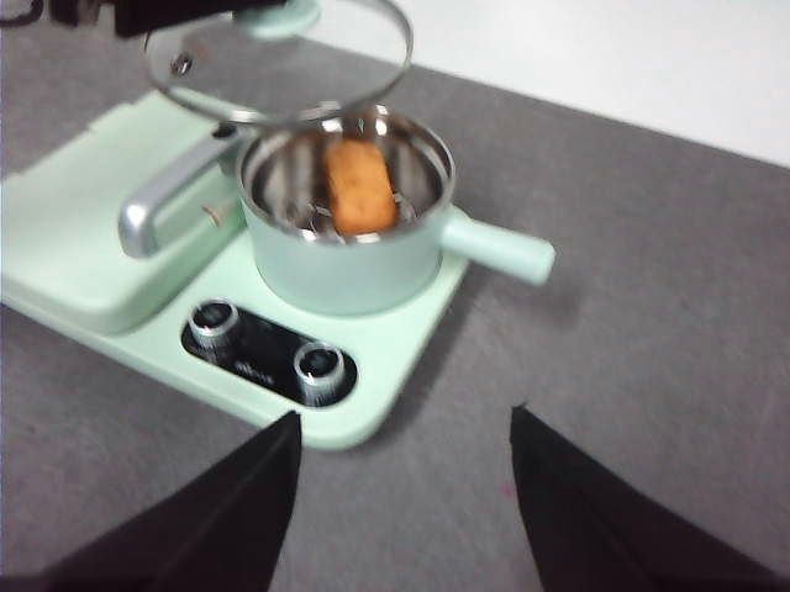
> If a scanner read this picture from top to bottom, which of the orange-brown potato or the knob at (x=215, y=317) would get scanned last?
the knob
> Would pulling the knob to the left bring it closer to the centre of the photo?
no
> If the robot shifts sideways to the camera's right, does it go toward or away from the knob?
away from
